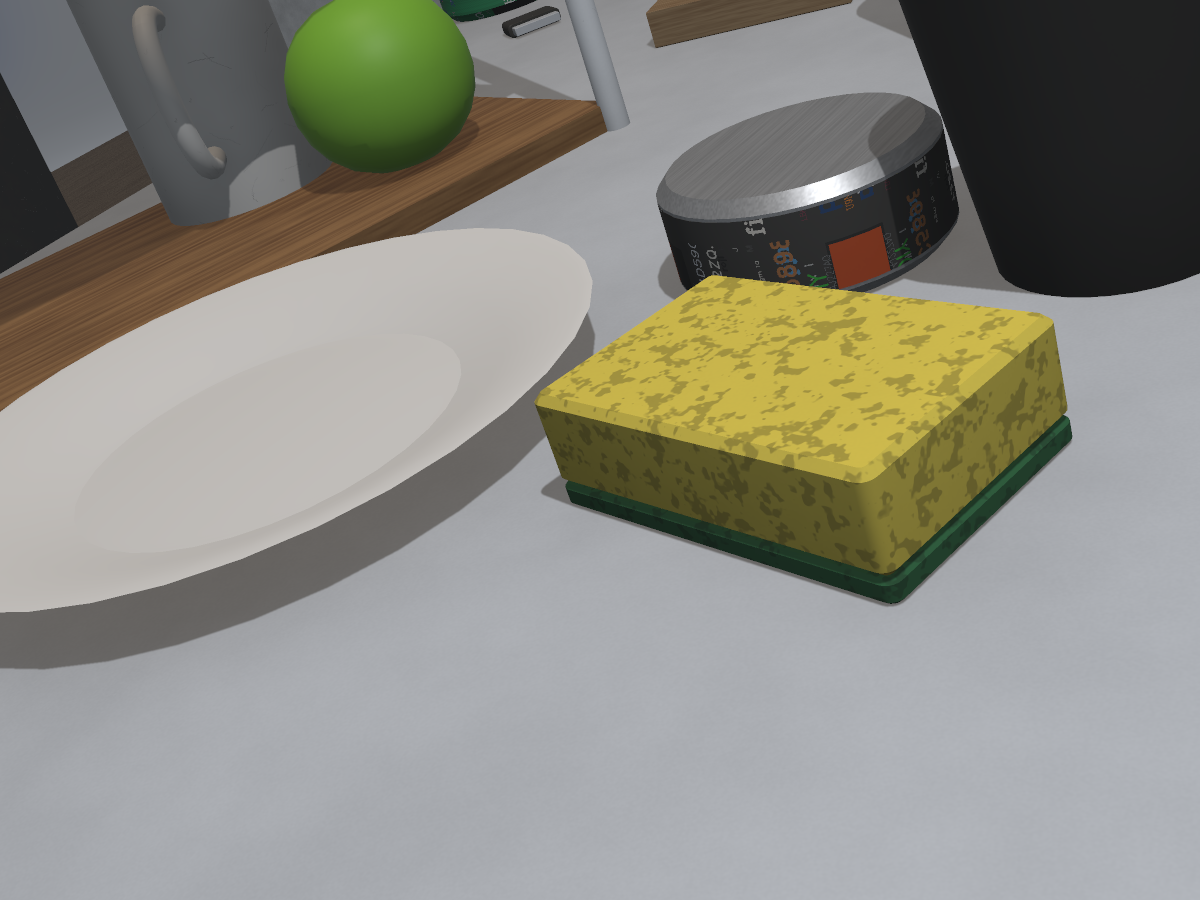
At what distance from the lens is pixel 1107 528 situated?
26.8 centimetres

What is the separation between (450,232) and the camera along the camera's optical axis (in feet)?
1.593

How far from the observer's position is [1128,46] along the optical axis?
1.004 feet

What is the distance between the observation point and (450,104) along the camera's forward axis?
58.4 cm

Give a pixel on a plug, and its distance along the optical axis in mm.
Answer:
(531, 21), 846 mm

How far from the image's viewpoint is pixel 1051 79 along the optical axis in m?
0.315

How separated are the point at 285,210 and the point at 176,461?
0.219 m

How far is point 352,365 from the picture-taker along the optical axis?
449 mm

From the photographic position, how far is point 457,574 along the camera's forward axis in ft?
1.068

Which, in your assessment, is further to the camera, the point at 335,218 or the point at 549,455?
the point at 335,218

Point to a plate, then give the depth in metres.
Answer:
(272, 408), 0.438 metres

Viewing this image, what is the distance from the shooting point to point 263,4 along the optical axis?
0.625m

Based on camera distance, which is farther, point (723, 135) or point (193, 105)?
point (193, 105)

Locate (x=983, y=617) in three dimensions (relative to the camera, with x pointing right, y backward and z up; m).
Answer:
(0.070, -0.256, -0.031)

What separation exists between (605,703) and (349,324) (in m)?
0.244

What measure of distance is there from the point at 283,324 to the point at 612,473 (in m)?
0.212

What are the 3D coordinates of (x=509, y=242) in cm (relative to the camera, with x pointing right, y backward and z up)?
(-3.0, -46.1, 6.8)

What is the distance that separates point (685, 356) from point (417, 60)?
0.301 m
